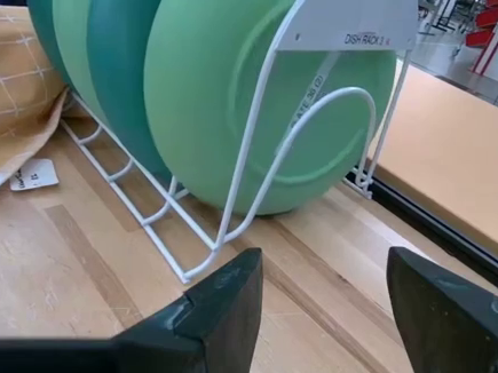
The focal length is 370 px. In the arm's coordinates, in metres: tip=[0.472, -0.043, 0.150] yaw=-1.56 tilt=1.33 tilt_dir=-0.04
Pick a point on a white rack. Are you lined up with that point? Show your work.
White rack: at (345, 25)
Going straight down, the gripper lands: below the picture
Offset right in the picture ≈ 0.015 m
Offset up in the picture ≈ 0.186 m
Picture right, in the arm's axes = (cos(yaw), sin(yaw)) = (cos(-1.56), sin(-1.56)) = (0.011, -1.000)
Picture up, in the arm's axes = (-sin(yaw), cos(yaw)) = (1.000, 0.011)
Move = offset right × picture right + offset up × picture up = 0.015 × (0.011, -1.000) + 0.186 × (1.000, 0.011) = (0.186, -0.013) m
Goal = tip + move = (0.472, -0.043) + (0.186, -0.013) = (0.658, -0.056) m
Distance to move = √(0.186² + (-0.013)²) = 0.186 m
Lined up (within 0.02 m)? 0.186 ≥ 0.02, so no
